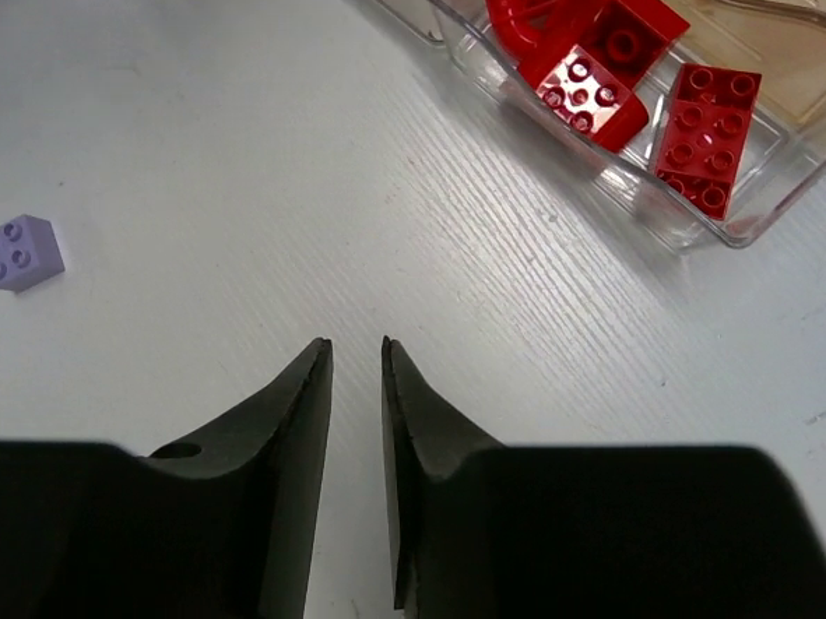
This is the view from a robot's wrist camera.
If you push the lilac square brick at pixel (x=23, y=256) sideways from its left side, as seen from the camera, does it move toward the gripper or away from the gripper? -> toward the gripper
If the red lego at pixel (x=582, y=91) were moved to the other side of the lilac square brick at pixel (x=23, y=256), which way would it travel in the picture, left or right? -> left
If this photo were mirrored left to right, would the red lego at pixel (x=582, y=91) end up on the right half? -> no
